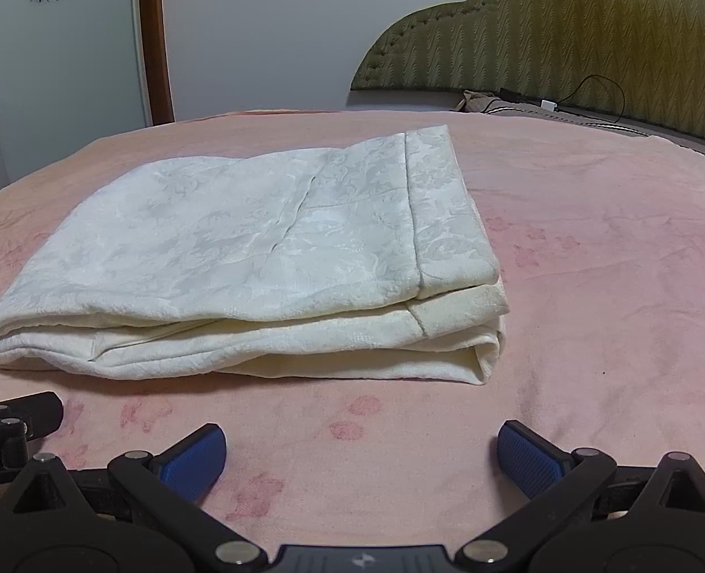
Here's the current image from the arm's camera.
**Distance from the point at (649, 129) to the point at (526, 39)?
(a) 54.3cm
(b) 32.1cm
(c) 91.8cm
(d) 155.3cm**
(a) 54.3cm

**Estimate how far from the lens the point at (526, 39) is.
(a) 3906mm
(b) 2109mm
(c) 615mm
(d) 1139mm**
(d) 1139mm

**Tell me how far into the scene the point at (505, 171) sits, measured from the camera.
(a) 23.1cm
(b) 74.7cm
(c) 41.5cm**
(c) 41.5cm

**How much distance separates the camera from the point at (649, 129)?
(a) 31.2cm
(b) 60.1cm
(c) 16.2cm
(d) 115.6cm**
(d) 115.6cm

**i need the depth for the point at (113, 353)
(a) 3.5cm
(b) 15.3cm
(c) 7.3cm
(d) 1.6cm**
(b) 15.3cm

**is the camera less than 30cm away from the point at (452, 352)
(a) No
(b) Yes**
(b) Yes

